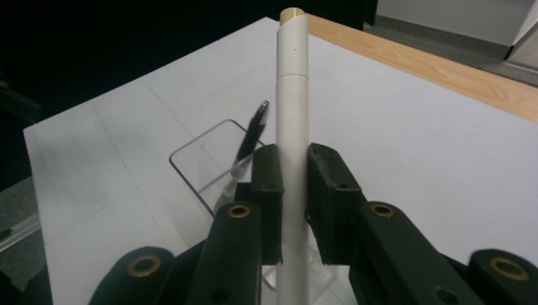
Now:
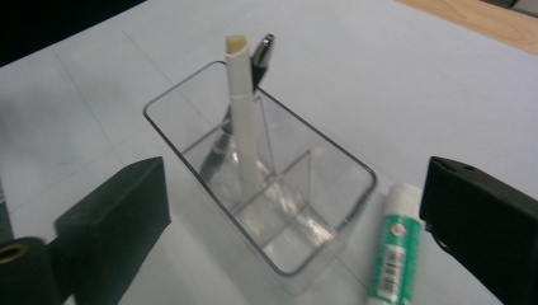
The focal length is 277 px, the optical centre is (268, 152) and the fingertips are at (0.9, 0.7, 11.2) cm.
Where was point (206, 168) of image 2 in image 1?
[217, 206]
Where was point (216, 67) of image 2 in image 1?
[228, 125]
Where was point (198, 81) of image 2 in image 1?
[213, 135]
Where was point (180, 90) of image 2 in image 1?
[199, 142]
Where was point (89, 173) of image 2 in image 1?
[115, 209]
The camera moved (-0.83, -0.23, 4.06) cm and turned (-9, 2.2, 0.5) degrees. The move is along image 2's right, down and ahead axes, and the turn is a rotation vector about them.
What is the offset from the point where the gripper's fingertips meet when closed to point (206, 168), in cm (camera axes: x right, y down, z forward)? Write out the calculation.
Same point in image 1: (217, 206)
Lens distortion: small
With the camera's turn undone = (217, 206) rotated by (9, -2.2, -0.5) degrees = (207, 163)
Parallax in y = 163 − 168 = -5 px, too small to triangulate
Estimated depth ≈ 16.2 cm
Right of the camera = (x − centre x) × depth ÷ focal length = (206 − 268) × 16.2 ÷ 277 = -3.6 cm
Down from the camera = (y − centre y) × depth ÷ focal length = (168 − 152) × 16.2 ÷ 277 = 0.9 cm
From the fingertips = (right, down, depth) − fingertips = (-3.6, 0.9, 16.2) − (0.9, 0.7, 11.2) = (-4.5, 0.2, 5.0) cm
If I closed now, would that point be between the fingertips? no
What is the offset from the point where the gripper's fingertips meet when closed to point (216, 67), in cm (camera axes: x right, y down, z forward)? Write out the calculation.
Same point in image 1: (228, 125)
Lens distortion: small
With the camera's turn undone = (228, 125) rotated by (9, -2.2, -0.5) degrees = (215, 80)
Parallax in y = 80 − 67 = 13 px
Pixels from centre = 80 − 152 = -72 px
Depth = (focal length × move down − pixels from centre × move ahead) ÷ parallax = (277 × (-0.23) − (-72) × 4.06) ÷ 13 = (-63.71 − (-292.32)) ÷ 13 = 228.61 ÷ 13 = 17.6 cm
Right of the camera = (x − centre x) × depth ÷ focal length = (216 − 268) × 17.6 ÷ 277 = -3.3 cm
Down from the camera = (y − centre y) × depth ÷ focal length = (67 − 152) × 17.6 ÷ 277 = -5.4 cm
From the fingertips = (right, down, depth) − fingertips = (-3.3, -5.4, 17.6) − (0.9, 0.7, 11.2) = (-4.2, -6.1, 6.4) cm
If I closed now, would that point be between the fingertips? no
